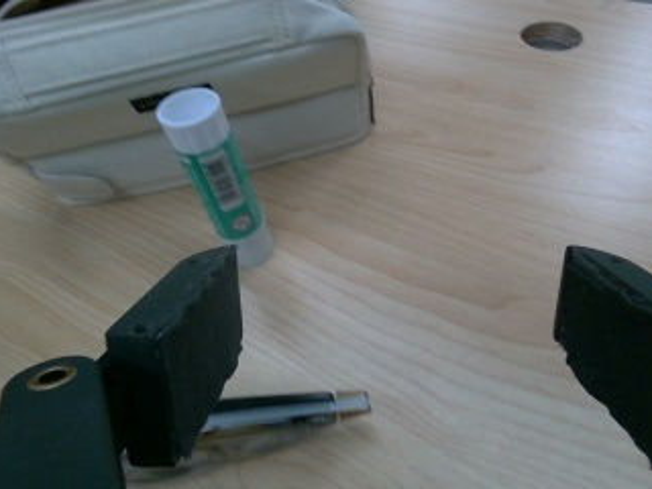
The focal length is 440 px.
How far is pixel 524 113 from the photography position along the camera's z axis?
0.297m

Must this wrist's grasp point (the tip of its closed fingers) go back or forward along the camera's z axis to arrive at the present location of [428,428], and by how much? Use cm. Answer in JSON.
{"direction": "forward", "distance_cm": 7.1}

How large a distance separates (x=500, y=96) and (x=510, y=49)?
2.60 inches

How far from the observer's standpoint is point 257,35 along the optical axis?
21.1cm

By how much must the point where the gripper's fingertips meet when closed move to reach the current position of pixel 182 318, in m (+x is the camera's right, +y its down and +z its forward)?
(-0.041, 0.005, -0.039)

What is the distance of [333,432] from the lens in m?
0.187

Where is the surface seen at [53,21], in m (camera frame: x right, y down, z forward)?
(-0.117, -0.097, 0.201)

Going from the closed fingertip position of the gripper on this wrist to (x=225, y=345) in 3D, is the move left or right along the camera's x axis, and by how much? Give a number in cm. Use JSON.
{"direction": "left", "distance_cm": 3.7}

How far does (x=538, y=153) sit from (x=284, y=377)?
0.674 feet

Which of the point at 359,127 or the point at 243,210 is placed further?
the point at 359,127

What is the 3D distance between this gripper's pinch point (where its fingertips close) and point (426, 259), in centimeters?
12.8

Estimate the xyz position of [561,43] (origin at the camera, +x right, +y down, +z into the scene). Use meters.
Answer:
(0.199, -0.170, 0.358)

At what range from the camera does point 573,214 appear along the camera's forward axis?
9.36 inches

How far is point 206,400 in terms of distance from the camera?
0.080 metres

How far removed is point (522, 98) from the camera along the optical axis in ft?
1.008

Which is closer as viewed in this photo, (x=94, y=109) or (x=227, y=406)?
(x=227, y=406)

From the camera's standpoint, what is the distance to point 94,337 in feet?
0.771

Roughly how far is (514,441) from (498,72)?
0.887 feet

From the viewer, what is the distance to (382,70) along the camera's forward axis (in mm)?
352

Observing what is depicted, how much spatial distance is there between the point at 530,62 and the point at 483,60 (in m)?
0.036

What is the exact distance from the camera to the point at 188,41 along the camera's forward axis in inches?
8.15

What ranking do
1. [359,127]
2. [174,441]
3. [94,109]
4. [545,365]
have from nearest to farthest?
[174,441] → [545,365] → [94,109] → [359,127]

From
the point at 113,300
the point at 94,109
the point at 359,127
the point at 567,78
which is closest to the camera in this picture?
the point at 94,109

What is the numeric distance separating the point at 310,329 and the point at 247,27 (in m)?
0.146

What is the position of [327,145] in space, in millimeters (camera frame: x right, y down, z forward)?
(1, -65, 293)

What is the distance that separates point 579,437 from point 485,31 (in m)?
0.330

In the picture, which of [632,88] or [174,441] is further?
[632,88]
